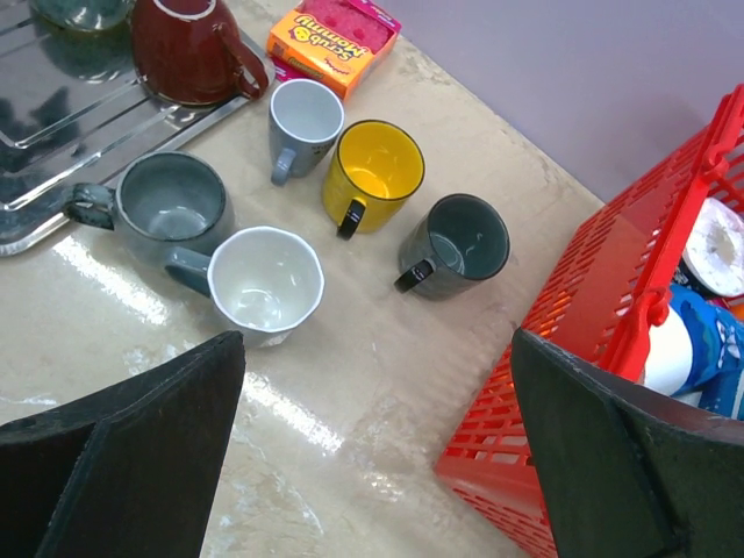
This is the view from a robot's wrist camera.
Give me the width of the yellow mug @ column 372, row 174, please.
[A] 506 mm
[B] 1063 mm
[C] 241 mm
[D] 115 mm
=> D
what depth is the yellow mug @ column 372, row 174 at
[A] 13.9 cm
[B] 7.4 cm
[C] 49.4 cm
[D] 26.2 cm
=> C
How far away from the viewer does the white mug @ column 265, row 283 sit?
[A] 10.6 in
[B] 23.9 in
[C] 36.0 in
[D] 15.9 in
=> D
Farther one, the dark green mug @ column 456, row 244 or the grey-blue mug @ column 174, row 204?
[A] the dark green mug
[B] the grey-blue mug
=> A
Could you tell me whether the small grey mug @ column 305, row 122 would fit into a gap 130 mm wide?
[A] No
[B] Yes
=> B
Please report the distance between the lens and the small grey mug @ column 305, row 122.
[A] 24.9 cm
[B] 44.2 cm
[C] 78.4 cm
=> B
